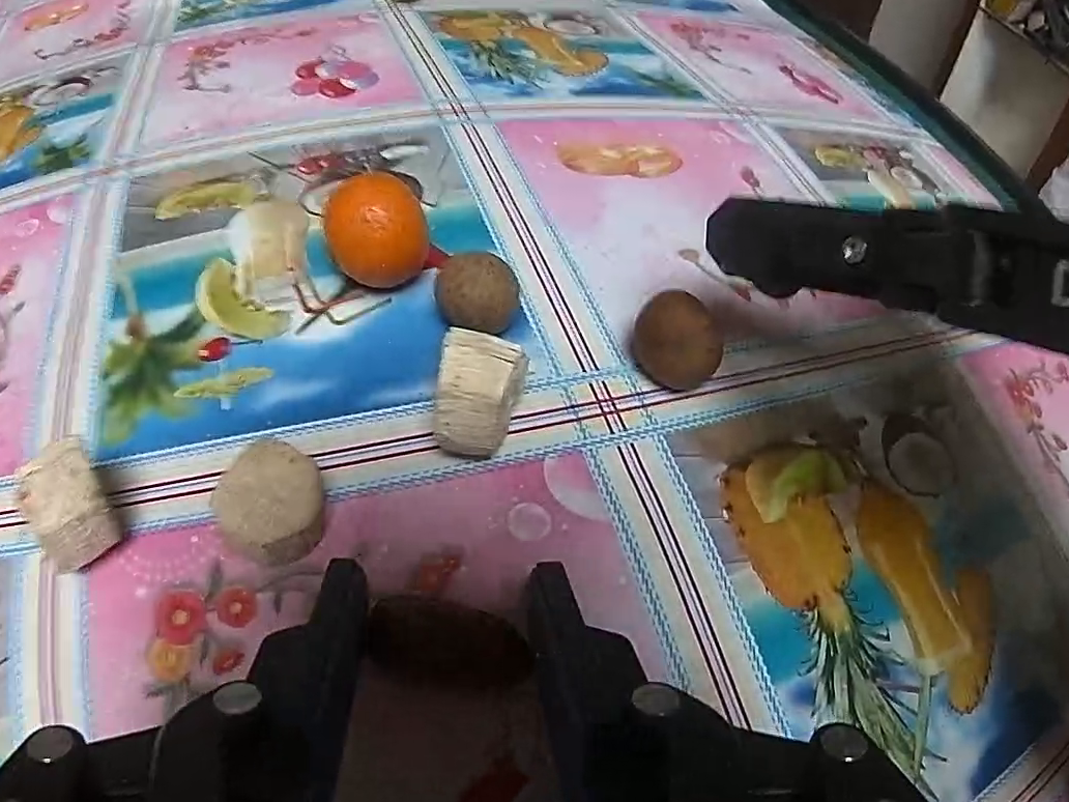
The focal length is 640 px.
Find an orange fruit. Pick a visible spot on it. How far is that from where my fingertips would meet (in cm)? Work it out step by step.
Where the fingertips would meet: pixel (446, 580), depth: about 13.1 cm
Orange fruit: pixel (376, 228), depth: about 16.1 cm
Forward = object depth - fingertip depth = 16.1 - 13.1 = 3.0 cm
Right of the fingertips: about -1.8 cm
Down from the fingertips: about -8.3 cm
Straight-line distance = sqrt(forward^2 + right^2 + down^2) = sqrt(3.0^2 + (-1.8)^2 + (-8.3)^2) = 9.0 cm
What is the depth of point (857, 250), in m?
0.101
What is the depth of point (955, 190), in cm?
26.3
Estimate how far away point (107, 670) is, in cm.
11.6
